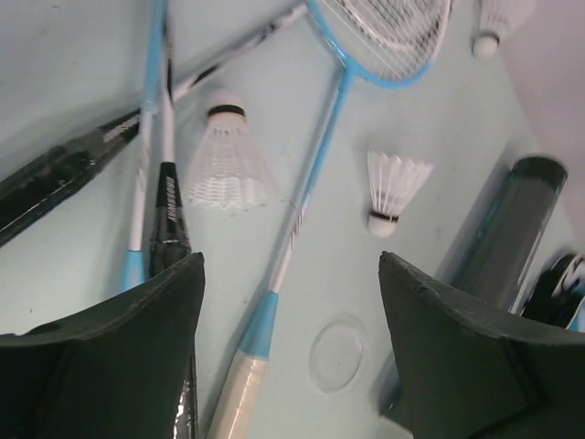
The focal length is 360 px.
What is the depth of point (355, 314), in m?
0.339
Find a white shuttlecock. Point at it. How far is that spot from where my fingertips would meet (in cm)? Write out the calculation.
Where the fingertips would meet: at (291, 264), depth ≈ 14.9 cm
White shuttlecock: at (397, 178), depth ≈ 30.7 cm
Forward = object depth - fingertip depth = 30.7 - 14.9 = 15.8 cm
Right of the fingertips ≈ 8.9 cm
Down from the fingertips ≈ -5.5 cm
Straight-line distance = √(forward² + right² + down²) = √(15.8² + 8.9² + (-5.5)²) = 18.9 cm
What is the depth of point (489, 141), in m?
0.475
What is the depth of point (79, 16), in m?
0.205
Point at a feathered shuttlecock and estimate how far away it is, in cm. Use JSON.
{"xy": [503, 17], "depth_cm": 42.7}
